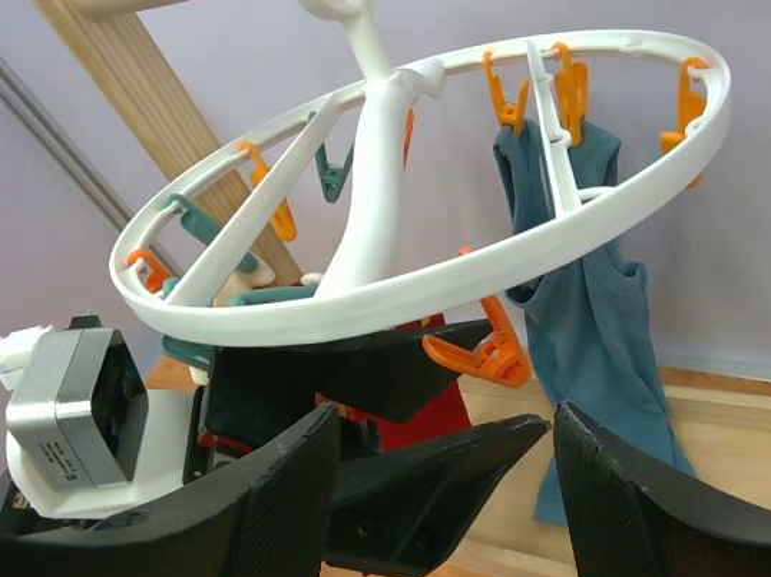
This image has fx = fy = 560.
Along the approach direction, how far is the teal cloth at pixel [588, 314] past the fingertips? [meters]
0.291
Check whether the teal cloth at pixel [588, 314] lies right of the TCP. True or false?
true
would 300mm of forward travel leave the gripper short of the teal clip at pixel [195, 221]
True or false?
false
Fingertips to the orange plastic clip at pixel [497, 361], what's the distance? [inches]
3.5
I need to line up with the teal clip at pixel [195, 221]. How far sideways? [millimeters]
left by 150
